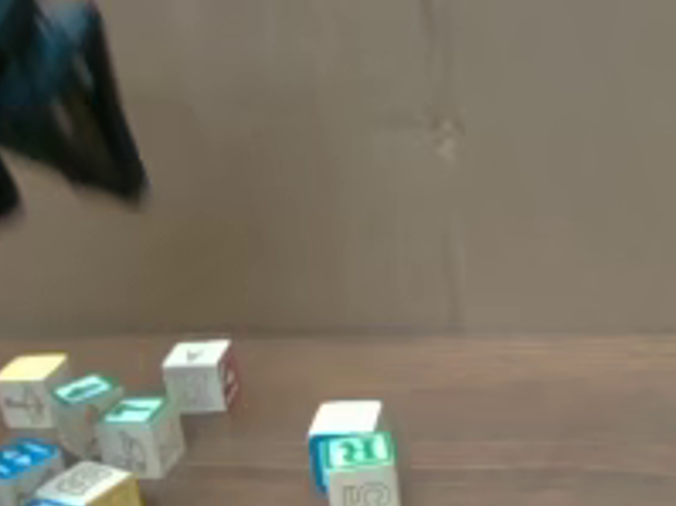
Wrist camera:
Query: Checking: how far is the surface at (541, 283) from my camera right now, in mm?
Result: 629 millimeters from the camera.
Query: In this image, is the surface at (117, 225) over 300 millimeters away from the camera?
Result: Yes
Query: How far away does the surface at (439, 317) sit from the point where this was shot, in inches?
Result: About 25.9 inches from the camera.
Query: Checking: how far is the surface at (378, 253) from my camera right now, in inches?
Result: Maybe 25.8 inches.
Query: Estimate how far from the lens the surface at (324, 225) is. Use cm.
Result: The depth is 66.2 centimeters.
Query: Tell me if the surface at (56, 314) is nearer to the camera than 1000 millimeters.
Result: Yes
